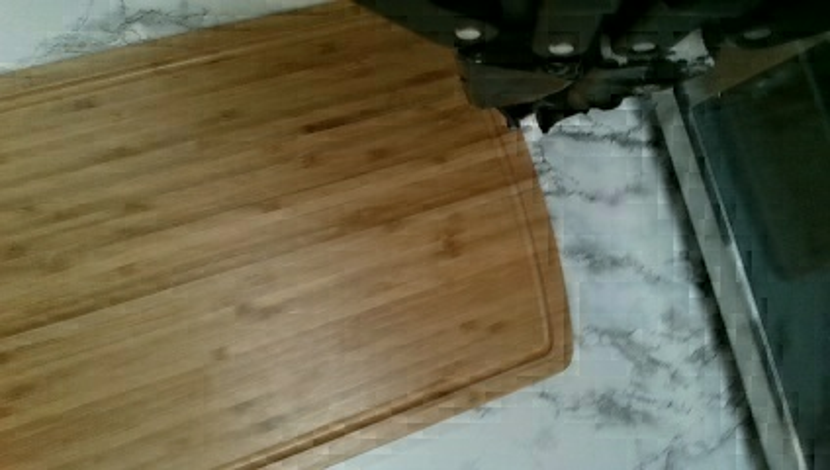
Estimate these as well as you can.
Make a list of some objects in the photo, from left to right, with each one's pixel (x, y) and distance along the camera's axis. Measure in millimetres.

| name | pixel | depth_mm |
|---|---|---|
| wooden cutting board | [296, 239] | 396 |
| black glass stove | [748, 141] | 440 |

